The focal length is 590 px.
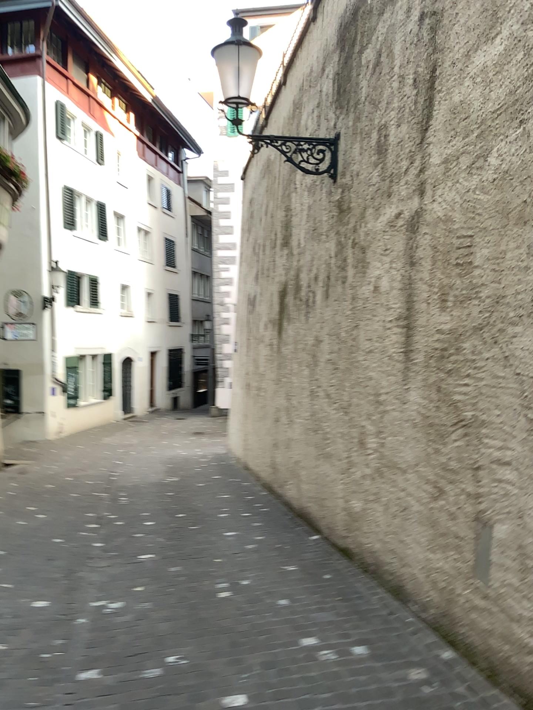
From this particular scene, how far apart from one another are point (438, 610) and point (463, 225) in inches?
80.2

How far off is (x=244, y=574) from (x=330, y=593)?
2.53ft

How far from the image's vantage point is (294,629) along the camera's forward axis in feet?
11.1

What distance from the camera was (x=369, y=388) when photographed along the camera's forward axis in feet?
14.3

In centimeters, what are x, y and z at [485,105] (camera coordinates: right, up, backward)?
(106, 116, -283)

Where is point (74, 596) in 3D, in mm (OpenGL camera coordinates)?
(-1336, -1749, -4148)

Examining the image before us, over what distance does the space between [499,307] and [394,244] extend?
142cm

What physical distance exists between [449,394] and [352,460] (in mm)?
1771

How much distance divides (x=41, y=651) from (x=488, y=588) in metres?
2.41

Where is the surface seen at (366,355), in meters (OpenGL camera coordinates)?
(0.76, -0.06, -4.45)

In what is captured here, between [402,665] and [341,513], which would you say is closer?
[402,665]

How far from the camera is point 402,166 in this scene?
3908mm

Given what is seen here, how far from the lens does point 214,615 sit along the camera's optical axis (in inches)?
144

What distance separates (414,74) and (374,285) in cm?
141

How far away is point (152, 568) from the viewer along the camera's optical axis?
15.5ft

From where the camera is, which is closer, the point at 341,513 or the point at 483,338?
the point at 483,338

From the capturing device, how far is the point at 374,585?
13.6ft

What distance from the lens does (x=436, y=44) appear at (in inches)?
136

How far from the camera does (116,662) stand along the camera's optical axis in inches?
122

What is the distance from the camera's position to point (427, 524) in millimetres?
3285
